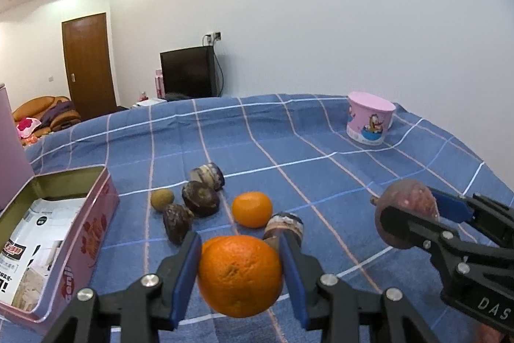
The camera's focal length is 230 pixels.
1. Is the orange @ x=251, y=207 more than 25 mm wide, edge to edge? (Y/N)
Y
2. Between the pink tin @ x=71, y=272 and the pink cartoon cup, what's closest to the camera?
pink tin
